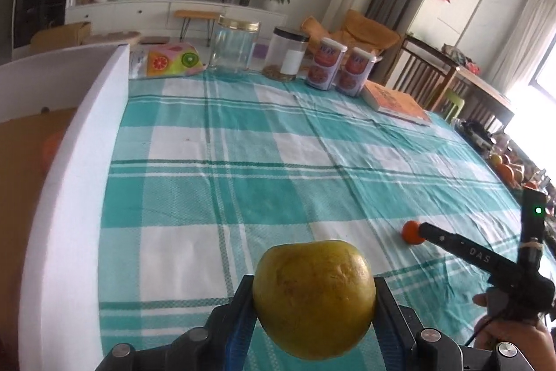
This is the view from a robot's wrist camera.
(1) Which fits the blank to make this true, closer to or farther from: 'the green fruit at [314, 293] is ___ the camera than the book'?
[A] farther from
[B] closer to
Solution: [B] closer to
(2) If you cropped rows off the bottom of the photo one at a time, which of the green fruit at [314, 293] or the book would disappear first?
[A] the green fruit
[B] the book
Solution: [A] the green fruit
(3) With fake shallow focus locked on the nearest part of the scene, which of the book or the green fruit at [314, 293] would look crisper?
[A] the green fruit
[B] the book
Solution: [A] the green fruit
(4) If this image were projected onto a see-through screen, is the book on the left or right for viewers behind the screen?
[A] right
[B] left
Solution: [B] left
